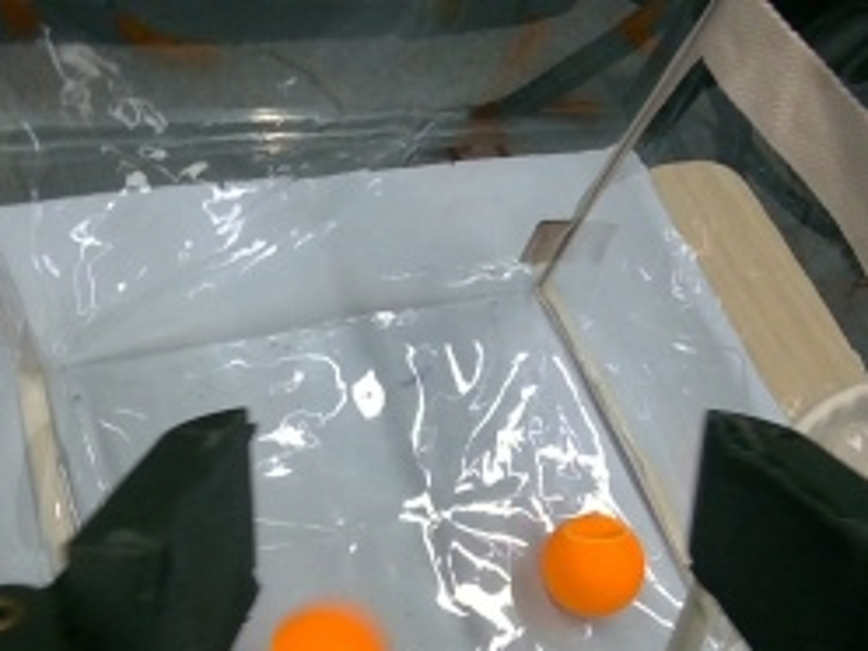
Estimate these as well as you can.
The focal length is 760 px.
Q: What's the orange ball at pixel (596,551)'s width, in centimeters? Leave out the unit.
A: 3.9
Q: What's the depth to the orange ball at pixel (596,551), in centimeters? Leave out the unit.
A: 29.0
